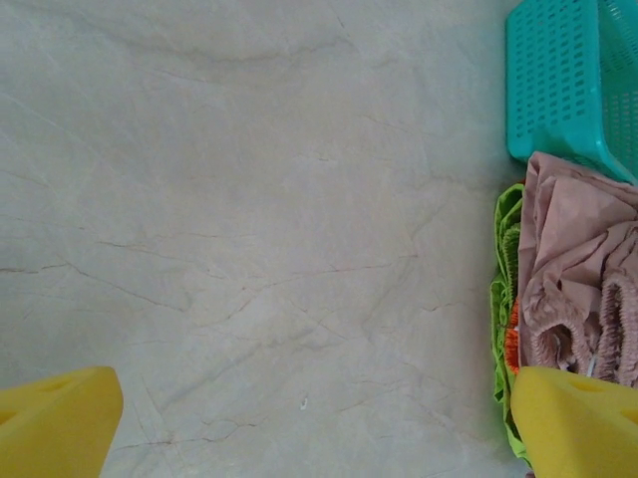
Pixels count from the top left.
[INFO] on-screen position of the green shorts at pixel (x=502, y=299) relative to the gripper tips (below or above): above
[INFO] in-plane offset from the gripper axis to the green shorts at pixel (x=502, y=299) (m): right: 0.207 / down: 0.172
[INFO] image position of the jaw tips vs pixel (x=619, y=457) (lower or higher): higher
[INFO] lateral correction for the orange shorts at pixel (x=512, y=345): right
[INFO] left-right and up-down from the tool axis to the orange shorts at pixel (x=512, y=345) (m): right: 0.200 / down: 0.193
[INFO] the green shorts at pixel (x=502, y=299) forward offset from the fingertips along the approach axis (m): 0.285
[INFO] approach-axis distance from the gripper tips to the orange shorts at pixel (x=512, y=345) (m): 0.236
